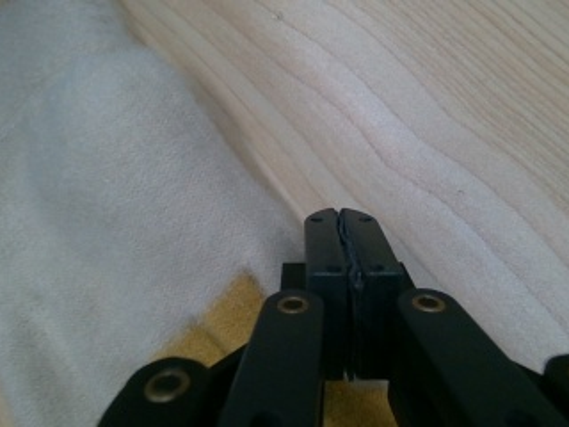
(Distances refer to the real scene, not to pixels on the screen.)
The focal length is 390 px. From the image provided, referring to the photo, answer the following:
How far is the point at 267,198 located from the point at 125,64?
57mm

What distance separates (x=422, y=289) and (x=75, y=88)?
0.105 m

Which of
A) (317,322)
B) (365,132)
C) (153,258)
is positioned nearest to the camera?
(317,322)

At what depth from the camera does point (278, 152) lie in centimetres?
12.8

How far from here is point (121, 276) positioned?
4.18 inches

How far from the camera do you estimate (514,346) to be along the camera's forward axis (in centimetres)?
10.2

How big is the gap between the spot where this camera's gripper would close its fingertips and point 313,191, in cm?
1.8

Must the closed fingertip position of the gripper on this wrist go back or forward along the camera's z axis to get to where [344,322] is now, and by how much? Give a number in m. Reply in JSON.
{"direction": "back", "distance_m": 0.038}

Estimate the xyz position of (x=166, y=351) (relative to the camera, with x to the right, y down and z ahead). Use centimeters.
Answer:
(-2.8, 3.3, 9.3)

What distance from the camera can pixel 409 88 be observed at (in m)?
0.128

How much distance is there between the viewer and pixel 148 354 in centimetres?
9.3

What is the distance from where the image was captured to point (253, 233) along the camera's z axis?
0.340 ft

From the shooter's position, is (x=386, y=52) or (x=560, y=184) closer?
(x=560, y=184)

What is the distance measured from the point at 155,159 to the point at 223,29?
7.0 centimetres

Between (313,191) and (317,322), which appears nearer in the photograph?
(317,322)

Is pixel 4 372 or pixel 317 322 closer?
pixel 317 322

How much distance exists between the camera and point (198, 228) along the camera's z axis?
0.331ft

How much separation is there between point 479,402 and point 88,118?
0.357 feet

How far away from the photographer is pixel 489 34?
0.130 m

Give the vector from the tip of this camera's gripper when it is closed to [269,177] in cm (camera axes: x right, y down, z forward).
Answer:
(-2.0, -1.8, 1.4)

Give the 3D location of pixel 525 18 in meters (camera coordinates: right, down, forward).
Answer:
(0.085, -0.068, 0.130)

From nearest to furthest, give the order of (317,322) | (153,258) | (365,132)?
(317,322) < (153,258) < (365,132)

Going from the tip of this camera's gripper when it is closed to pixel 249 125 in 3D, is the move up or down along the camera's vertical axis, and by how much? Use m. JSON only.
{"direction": "up", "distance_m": 0.036}

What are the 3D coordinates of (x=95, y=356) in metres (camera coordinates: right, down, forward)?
(-0.052, 0.039, 0.108)

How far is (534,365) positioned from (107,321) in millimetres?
116

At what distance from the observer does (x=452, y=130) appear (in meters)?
0.122
